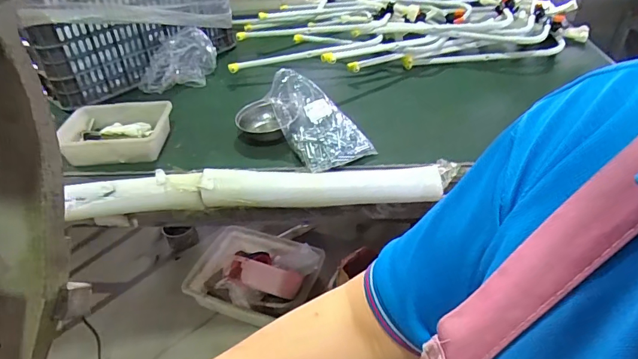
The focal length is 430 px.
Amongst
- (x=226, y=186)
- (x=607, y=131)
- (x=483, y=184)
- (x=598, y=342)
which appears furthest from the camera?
(x=226, y=186)

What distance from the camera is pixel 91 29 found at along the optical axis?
1.13 m

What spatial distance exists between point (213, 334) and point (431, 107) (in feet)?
3.85

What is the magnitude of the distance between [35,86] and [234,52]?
1341mm

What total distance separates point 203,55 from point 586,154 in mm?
1363

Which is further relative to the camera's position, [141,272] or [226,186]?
[141,272]

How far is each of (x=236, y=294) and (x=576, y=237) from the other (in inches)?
62.07

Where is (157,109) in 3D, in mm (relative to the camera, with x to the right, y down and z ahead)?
(-424, -184, 1134)

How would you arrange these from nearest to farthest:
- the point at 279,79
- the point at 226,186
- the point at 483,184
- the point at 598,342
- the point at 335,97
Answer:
the point at 598,342
the point at 483,184
the point at 226,186
the point at 279,79
the point at 335,97

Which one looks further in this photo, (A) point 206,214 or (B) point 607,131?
(A) point 206,214

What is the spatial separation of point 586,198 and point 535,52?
4.216 ft

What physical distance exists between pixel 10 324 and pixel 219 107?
1.05m

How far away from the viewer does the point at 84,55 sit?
3.836 feet

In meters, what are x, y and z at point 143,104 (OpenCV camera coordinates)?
(-0.453, -0.194, 1.116)

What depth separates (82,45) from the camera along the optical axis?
1146 millimetres

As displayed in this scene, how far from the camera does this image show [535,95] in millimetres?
1202

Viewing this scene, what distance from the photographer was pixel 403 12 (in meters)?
1.53

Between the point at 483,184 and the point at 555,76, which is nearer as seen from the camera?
the point at 483,184

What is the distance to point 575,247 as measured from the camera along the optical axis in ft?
0.65

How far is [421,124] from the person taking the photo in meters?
1.16

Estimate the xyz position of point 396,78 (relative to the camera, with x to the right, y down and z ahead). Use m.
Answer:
(0.233, -0.303, 1.301)

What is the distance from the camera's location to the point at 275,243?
1939 mm

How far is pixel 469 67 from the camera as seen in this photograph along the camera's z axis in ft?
4.25
